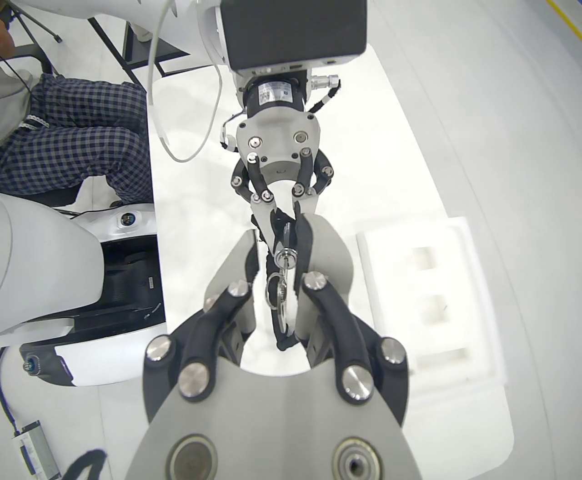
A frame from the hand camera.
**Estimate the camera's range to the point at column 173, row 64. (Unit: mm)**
Approximately 1163 millimeters.

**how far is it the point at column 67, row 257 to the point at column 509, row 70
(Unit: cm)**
235.0 centimeters

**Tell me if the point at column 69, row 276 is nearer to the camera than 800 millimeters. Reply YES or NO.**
YES

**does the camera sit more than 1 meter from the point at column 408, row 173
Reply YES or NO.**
NO

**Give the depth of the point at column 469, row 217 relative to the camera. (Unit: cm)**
Estimated at 104.8 centimeters.

